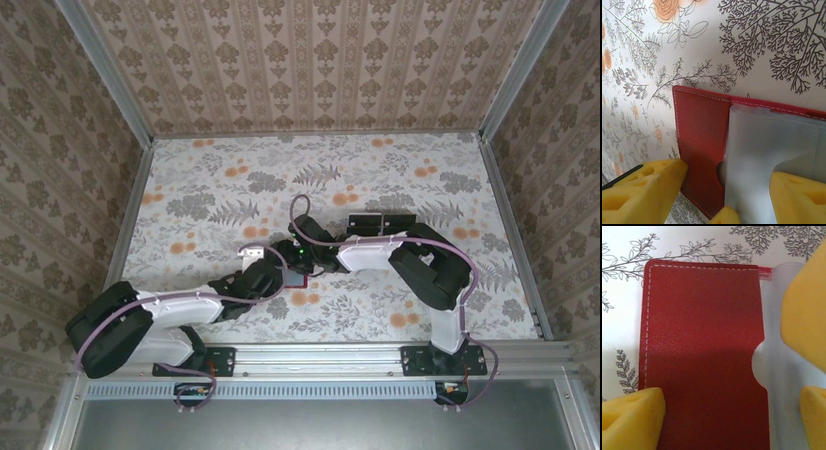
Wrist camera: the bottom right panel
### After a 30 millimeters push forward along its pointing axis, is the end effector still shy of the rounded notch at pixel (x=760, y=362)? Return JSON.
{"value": false}

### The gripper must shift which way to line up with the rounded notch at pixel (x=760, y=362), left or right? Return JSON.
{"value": "right"}

